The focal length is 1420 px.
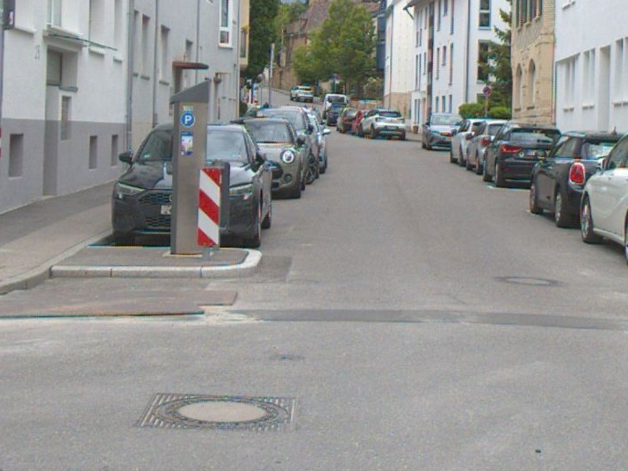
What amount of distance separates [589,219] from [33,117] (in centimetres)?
803

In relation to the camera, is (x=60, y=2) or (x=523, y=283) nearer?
(x=523, y=283)

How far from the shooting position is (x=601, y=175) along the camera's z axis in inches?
737

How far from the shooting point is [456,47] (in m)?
79.3

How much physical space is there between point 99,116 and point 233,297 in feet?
46.1

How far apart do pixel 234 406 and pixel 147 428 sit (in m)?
0.64

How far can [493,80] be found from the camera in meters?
76.3

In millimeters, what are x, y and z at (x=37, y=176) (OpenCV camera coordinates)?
(-4066, -838, 20943)

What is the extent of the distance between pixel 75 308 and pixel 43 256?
12.0 ft

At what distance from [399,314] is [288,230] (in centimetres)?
845

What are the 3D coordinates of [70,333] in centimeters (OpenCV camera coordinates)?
(-170, 65, 1000)

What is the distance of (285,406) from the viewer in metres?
7.54

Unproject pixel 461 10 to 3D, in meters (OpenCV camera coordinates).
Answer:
(8.12, -11.80, 77.34)

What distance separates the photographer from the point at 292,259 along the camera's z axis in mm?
15549

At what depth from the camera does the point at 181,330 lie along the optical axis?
33.4ft

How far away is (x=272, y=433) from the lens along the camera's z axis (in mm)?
6925

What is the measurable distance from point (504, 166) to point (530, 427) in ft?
79.7

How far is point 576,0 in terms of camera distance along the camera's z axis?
1668 inches

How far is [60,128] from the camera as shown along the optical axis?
73.8ft
